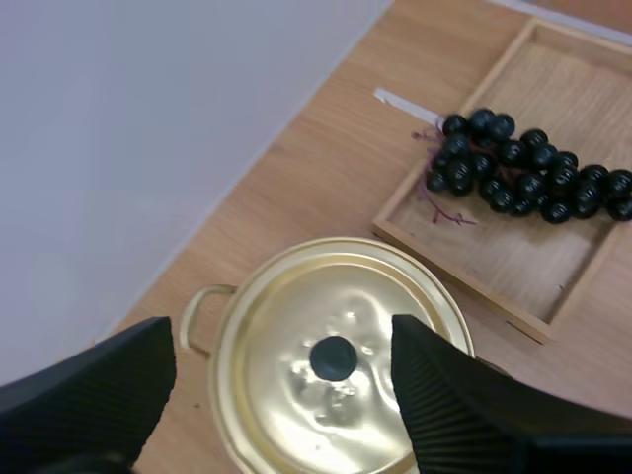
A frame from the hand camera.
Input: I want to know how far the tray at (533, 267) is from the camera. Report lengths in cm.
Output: 30.3 cm
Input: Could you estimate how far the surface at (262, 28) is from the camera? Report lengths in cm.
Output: 31.3 cm
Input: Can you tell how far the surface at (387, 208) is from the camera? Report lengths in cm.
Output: 32.9 cm
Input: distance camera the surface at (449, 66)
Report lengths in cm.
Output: 39.3 cm
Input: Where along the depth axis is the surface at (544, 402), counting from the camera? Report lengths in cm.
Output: 6.2 cm
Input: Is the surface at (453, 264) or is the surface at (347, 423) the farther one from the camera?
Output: the surface at (453, 264)
